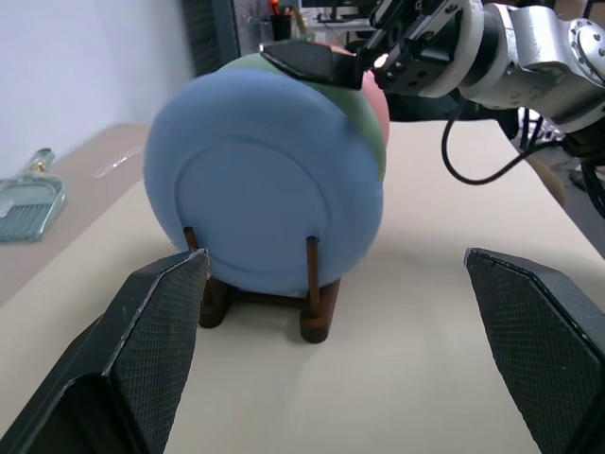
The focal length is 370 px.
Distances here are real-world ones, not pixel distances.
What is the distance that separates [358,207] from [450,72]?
0.104 meters

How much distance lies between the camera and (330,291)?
12.77 inches

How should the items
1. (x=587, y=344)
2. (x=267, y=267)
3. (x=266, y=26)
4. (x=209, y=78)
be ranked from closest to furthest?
1. (x=587, y=344)
2. (x=209, y=78)
3. (x=267, y=267)
4. (x=266, y=26)

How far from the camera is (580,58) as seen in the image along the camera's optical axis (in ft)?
0.838

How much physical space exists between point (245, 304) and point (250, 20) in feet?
3.186

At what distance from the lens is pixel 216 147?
0.791 feet

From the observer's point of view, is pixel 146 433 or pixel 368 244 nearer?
pixel 146 433

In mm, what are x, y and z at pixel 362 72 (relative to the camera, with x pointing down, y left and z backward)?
(-106, -39, -248)

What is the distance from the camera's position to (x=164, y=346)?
0.239 ft

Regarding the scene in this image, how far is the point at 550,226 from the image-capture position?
41.8 cm

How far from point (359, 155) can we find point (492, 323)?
167 mm

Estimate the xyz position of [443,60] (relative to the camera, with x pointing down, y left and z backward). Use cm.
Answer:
(-10.6, -8.6, -22.8)

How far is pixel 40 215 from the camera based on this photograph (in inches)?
19.18

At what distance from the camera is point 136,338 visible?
0.063m

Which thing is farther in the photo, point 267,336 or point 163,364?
point 267,336

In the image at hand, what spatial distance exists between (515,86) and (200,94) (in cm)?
21.6

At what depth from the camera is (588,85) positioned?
259 millimetres

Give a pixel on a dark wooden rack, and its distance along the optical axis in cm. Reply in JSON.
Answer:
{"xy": [312, 313], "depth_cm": 30.1}
